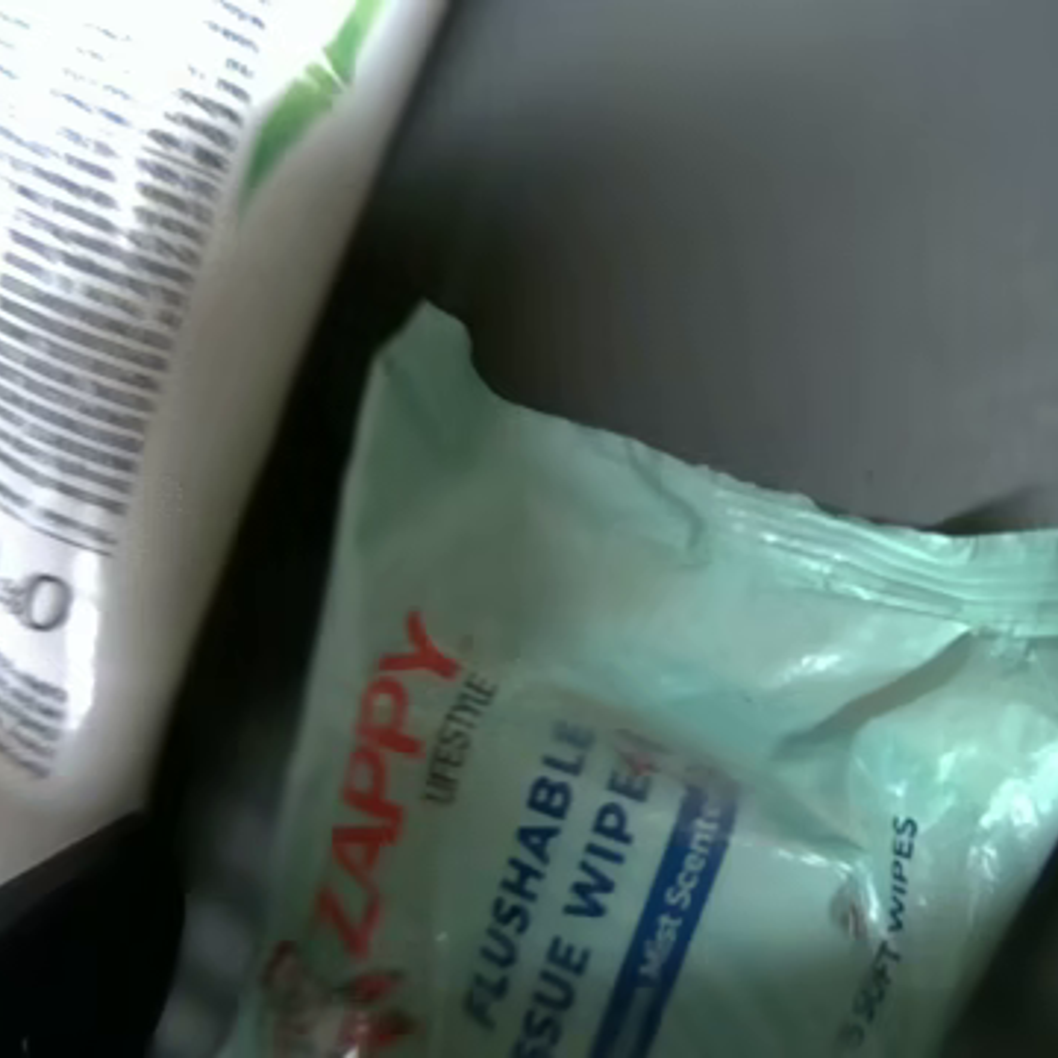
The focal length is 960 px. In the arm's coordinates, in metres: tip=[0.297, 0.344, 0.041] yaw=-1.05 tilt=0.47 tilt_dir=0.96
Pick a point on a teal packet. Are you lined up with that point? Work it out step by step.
Teal packet: at (709, 724)
Going straight down, the gripper lands at: (608, 870)
Gap right in the image ≈ 0.010 m
Gap up in the image ≈ 0.016 m
Image right, in the arm's axes = (cos(yaw), sin(yaw)) = (cos(-1.05), sin(-1.05)) = (0.498, -0.867)
Image up, in the arm's axes = (-sin(yaw), cos(yaw)) = (0.867, 0.498)
Move = gap right · image right + gap up · image up = 0.010 · (0.498, -0.867) + 0.016 · (0.867, 0.498) = (0.019, -0.001) m
New position = tip + move = (0.297, 0.344) + (0.019, -0.001) = (0.316, 0.343) m
Distance to move = √(0.019² + (-0.001)²) = 0.019 m
Lined up (within 0.02 m)? 0.019 < 0.02, so yes
